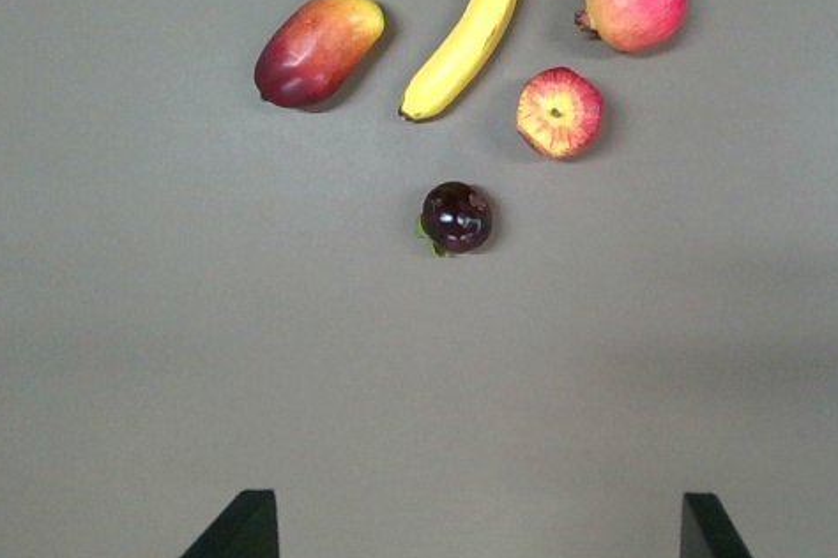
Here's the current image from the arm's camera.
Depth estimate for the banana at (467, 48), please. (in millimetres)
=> From where the picture was taken, the banana at (467, 48) is about 554 millimetres away.
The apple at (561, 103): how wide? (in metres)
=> A gripper closing on the apple at (561, 103) needs an opening of about 0.067 metres.
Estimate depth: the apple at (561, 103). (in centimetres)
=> The camera is separated from the apple at (561, 103) by 53.1 centimetres.
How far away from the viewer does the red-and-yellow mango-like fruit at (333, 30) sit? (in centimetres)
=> Relative to the camera, the red-and-yellow mango-like fruit at (333, 30) sits at a depth of 55.3 centimetres.
